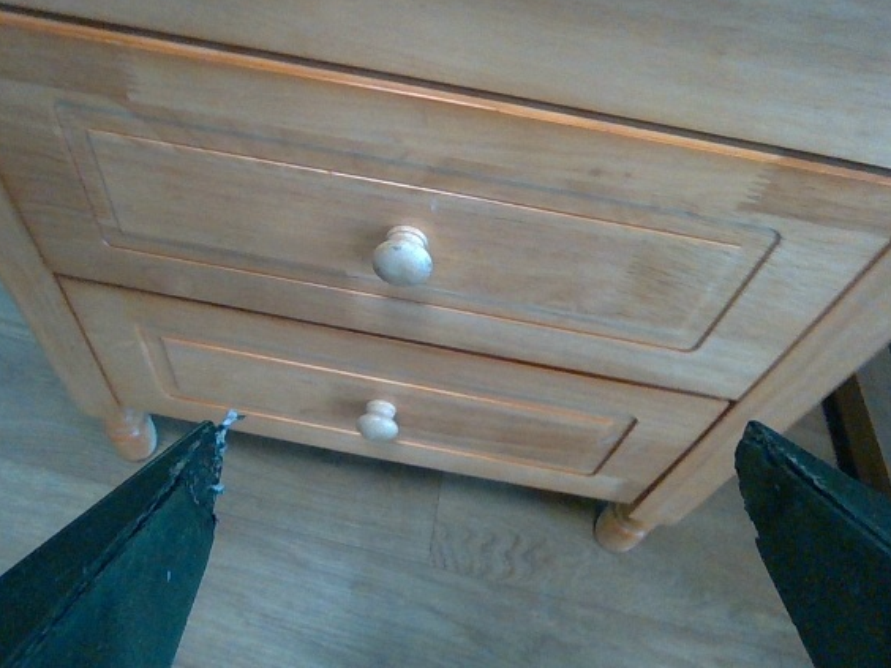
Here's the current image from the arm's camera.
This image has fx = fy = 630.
Prompt: Is the separation between the drawer seen at (525, 424) and the tool tip below 10 centimeters? Reply YES or NO.
Response: NO

